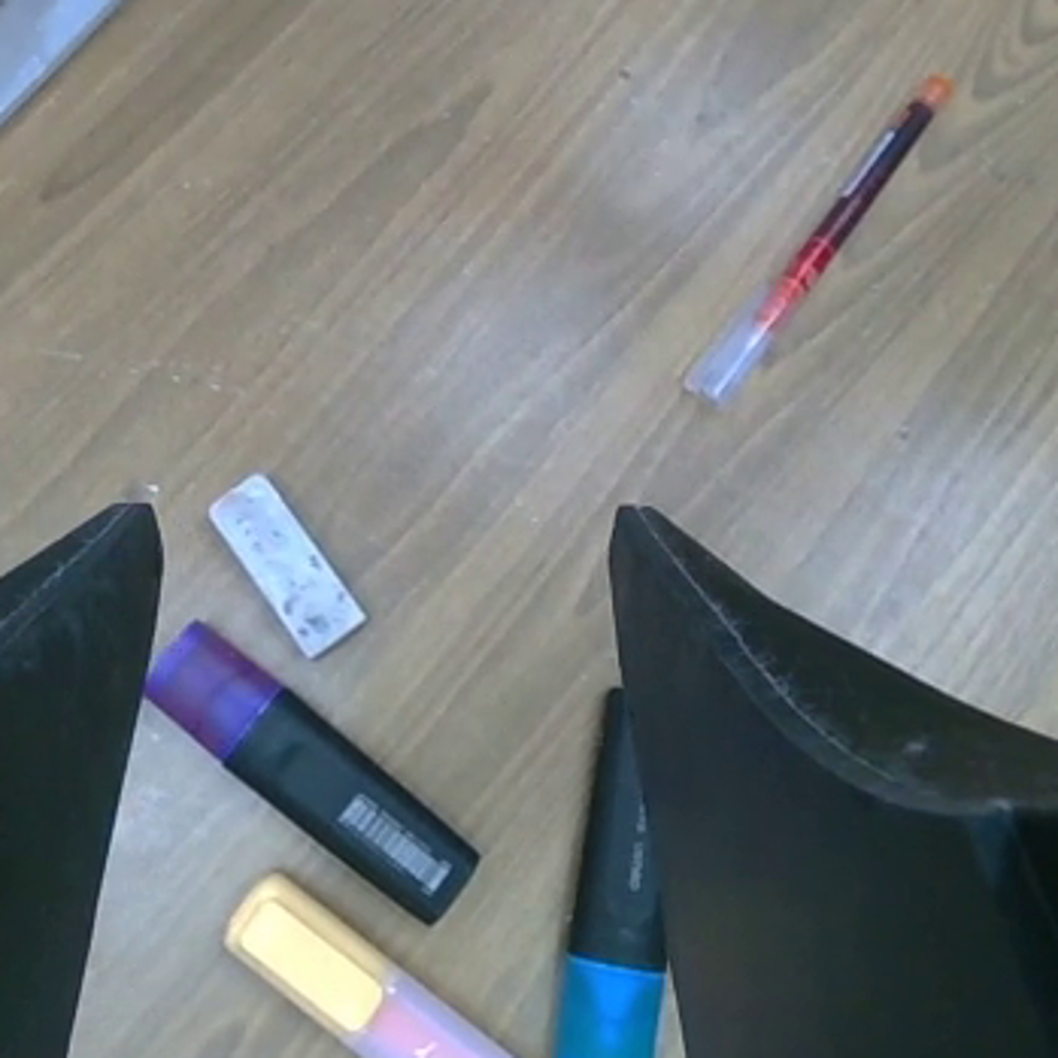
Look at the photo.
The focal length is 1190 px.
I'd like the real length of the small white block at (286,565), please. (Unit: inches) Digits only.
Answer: 2.2
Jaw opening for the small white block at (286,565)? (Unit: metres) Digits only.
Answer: 0.021
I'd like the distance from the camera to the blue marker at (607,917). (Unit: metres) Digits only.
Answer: 0.320
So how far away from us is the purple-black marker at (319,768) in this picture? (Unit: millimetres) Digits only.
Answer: 328
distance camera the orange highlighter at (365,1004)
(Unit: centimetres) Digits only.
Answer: 31.0
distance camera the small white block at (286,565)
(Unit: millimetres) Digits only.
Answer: 345
